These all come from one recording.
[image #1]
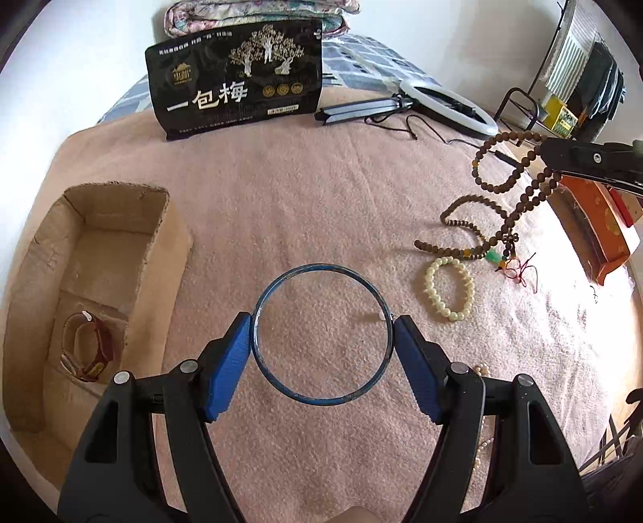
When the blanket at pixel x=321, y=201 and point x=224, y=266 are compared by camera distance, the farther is the blanket at pixel x=321, y=201.
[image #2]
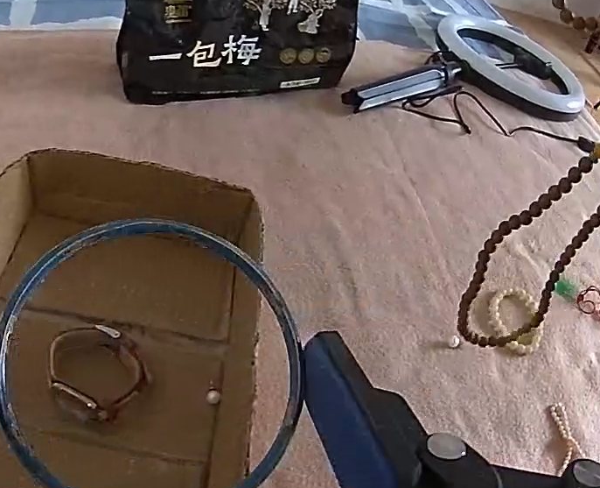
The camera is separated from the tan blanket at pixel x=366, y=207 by 46.8 cm.
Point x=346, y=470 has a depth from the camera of 9.5 cm.
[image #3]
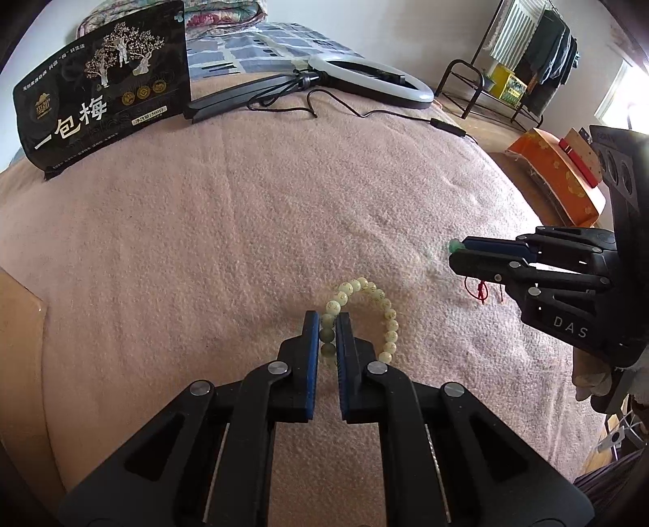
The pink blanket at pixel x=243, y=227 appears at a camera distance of 17.0 cm.
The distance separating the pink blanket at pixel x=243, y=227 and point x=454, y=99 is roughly 215.6 cm.
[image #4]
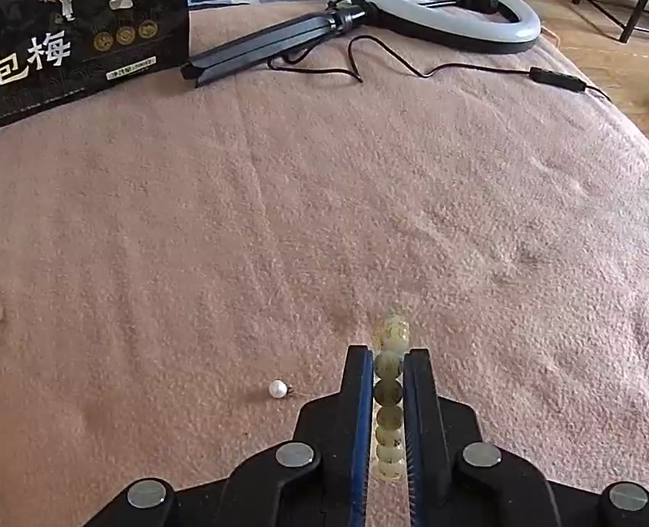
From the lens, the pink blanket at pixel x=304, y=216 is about 30.6 cm away.
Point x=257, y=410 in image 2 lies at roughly 32.4 cm from the camera.
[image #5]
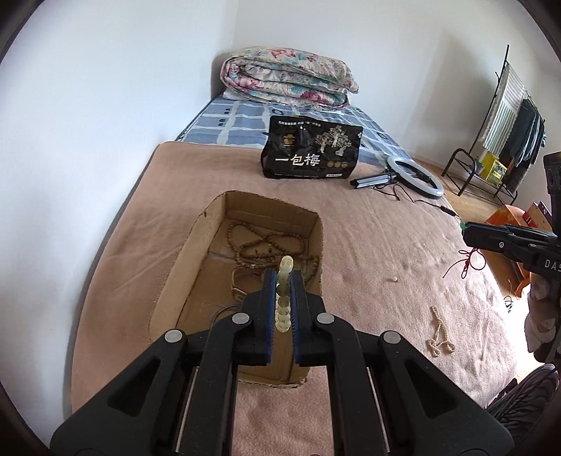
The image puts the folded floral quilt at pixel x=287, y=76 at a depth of 94.2 cm.
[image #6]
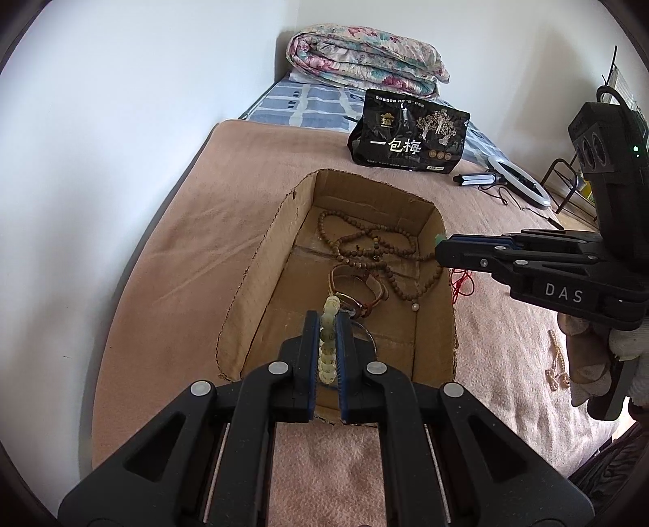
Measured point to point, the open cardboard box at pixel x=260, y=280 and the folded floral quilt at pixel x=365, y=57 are 108.8 cm apart.
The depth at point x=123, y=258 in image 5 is 27.8 cm.
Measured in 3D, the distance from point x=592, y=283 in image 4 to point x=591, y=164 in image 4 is 14.1 cm.
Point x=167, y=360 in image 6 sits 18.6 cm from the camera.
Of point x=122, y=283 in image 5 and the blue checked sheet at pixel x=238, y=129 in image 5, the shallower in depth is point x=122, y=283 in image 5.
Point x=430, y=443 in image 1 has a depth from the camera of 13.7 cm.
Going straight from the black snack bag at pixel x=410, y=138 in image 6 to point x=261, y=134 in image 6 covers 29.9 cm.
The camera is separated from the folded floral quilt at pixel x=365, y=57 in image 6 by 81.9 cm.
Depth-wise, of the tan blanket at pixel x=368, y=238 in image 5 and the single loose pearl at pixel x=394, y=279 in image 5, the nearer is the single loose pearl.
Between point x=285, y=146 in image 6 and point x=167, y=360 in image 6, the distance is 41.5 cm.
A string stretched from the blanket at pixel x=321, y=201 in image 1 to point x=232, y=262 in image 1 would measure 10.6 cm.
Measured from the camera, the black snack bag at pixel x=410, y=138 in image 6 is 42.2 cm away.
